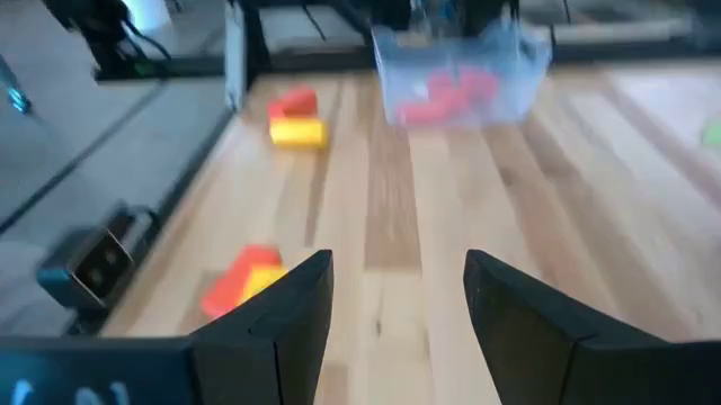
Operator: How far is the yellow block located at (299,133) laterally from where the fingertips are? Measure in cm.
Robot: 9 centimetres to the left
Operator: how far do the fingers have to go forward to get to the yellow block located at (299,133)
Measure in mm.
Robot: 319 millimetres
